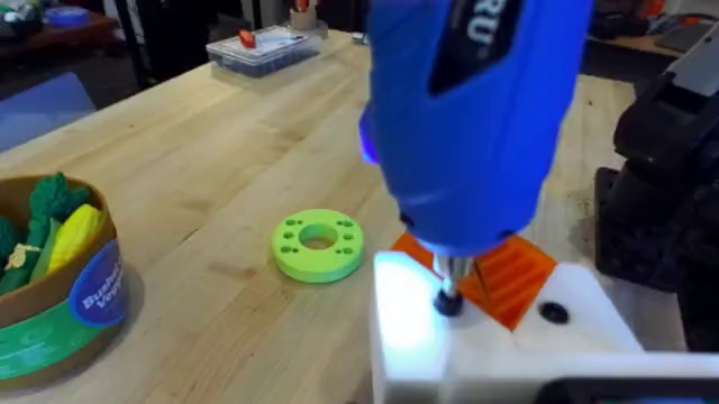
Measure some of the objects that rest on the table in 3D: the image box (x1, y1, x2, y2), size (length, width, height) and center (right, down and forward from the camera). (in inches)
1. green plastic ring: [272, 209, 364, 283], [3.3, 3.1, 0.8], [-1.5, 1.8, 15.5] in

